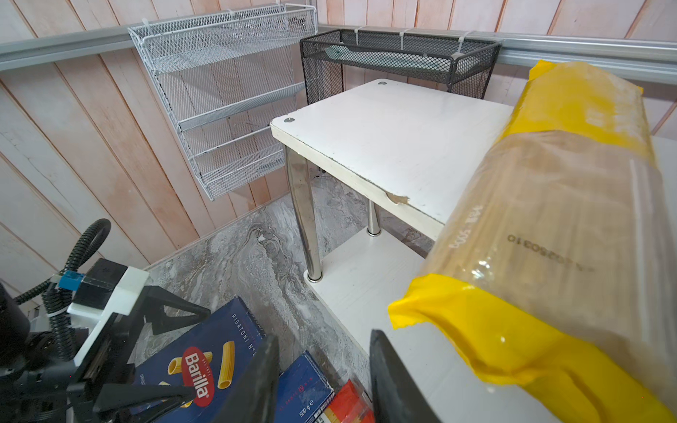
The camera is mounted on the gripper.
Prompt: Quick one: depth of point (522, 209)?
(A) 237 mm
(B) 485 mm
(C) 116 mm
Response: (C) 116 mm

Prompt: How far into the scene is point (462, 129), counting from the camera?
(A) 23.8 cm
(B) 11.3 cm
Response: (A) 23.8 cm

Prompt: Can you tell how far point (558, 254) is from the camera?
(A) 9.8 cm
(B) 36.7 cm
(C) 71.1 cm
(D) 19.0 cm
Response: (A) 9.8 cm

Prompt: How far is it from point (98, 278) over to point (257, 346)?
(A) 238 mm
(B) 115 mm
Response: (A) 238 mm

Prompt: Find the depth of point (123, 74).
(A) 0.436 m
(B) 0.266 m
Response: (A) 0.436 m

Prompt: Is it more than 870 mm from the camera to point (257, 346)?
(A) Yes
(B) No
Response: (B) No

